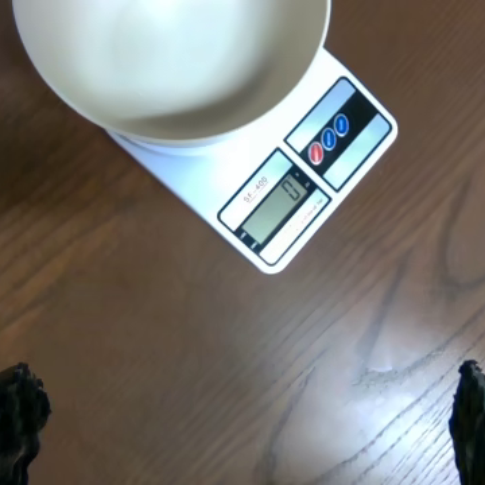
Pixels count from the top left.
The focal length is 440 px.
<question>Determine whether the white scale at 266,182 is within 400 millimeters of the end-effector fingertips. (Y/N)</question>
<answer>Y</answer>
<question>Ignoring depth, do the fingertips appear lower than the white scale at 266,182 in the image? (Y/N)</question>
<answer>Y</answer>
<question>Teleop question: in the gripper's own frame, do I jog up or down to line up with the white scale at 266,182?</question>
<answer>down</answer>
